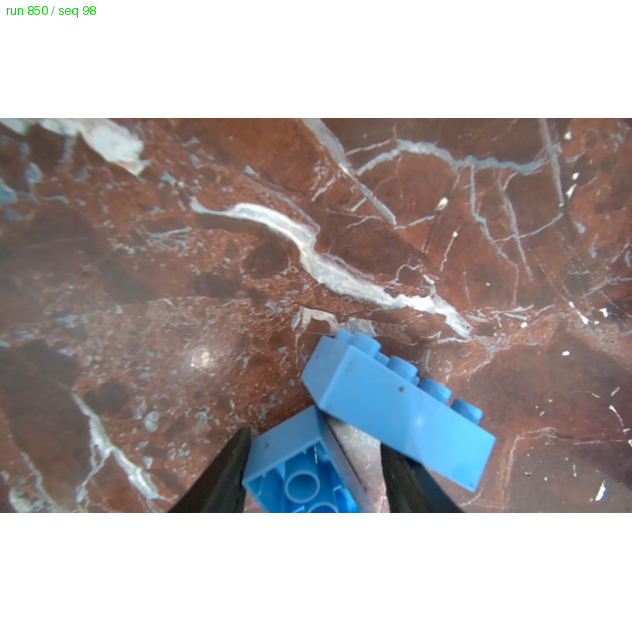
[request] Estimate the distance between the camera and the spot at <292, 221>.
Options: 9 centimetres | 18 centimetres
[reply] 9 centimetres
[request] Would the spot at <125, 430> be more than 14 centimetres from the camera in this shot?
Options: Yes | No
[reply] No
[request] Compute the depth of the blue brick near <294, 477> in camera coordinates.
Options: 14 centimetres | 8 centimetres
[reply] 8 centimetres
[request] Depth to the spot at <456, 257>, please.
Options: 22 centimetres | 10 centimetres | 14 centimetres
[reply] 10 centimetres
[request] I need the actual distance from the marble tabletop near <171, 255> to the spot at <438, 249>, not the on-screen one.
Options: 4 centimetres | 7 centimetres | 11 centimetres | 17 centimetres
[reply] 11 centimetres
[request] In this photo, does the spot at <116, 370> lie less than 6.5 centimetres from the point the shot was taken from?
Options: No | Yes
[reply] No
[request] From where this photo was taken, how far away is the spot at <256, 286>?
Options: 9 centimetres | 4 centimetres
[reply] 9 centimetres
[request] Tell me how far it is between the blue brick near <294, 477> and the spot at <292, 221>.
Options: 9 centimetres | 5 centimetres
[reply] 9 centimetres
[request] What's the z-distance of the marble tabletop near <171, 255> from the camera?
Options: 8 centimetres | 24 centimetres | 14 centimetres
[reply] 8 centimetres
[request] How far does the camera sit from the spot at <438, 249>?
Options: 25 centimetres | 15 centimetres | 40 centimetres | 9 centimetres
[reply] 9 centimetres
